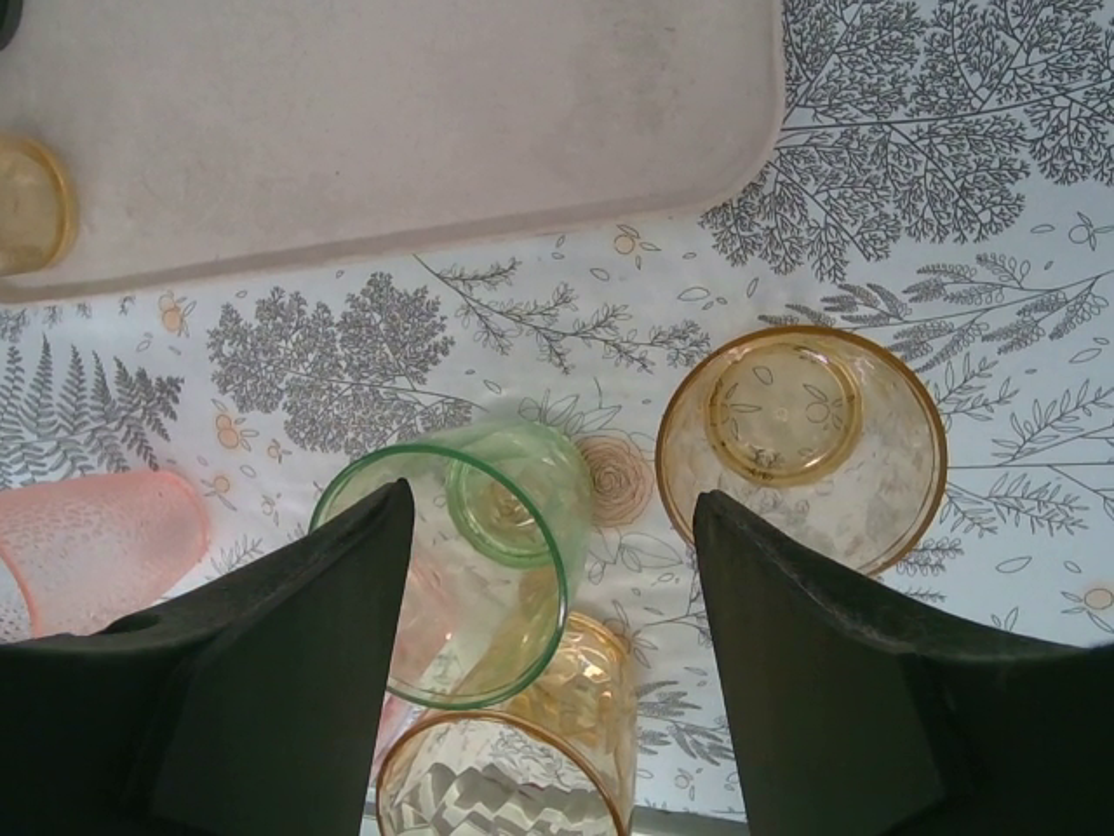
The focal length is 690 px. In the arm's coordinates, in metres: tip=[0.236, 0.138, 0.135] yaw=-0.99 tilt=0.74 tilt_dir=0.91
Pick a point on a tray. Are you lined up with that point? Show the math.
Tray: pixel (437, 122)
Where the gripper would land, going straight down: (646, 410)
Error right in the image ≈ -0.082 m
Error up in the image ≈ 0.109 m
Image right, in the arm's axes = (cos(yaw), sin(yaw)) = (cos(-0.99), sin(-0.99)) = (0.549, -0.836)
Image up, in the arm's axes = (-sin(yaw), cos(yaw)) = (0.836, 0.549)
Move = error right × image right + error up × image up = -0.082 × (0.549, -0.836) + 0.109 × (0.836, 0.549) = (0.046, 0.128) m
New position = tip + move = (0.236, 0.138) + (0.046, 0.128) = (0.282, 0.266) m
Length of the move = √(0.046² + 0.128²) = 0.136 m
Lined up (within 0.02 m)? 0.136 ≥ 0.02, so no
